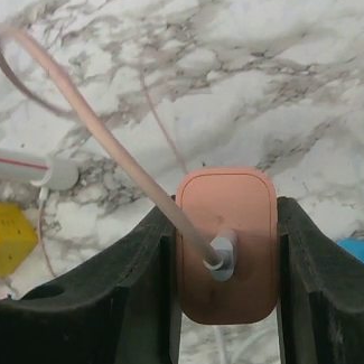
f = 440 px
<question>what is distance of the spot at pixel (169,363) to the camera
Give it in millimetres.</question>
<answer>From where the picture was taken, the spot at pixel (169,363) is about 116 millimetres away.</answer>
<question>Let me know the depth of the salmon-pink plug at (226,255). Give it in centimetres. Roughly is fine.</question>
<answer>The distance between the lens and the salmon-pink plug at (226,255) is 12 centimetres.</answer>
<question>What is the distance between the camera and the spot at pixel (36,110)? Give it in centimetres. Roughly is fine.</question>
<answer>From where the picture was taken, the spot at pixel (36,110) is about 56 centimetres away.</answer>
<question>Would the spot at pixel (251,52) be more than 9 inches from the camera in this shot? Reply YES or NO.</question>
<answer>YES</answer>
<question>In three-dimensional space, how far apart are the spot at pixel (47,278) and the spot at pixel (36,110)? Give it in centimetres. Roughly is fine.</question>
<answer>The straight-line distance between the spot at pixel (47,278) and the spot at pixel (36,110) is 20 centimetres.</answer>
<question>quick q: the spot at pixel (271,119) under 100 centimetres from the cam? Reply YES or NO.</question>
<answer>YES</answer>
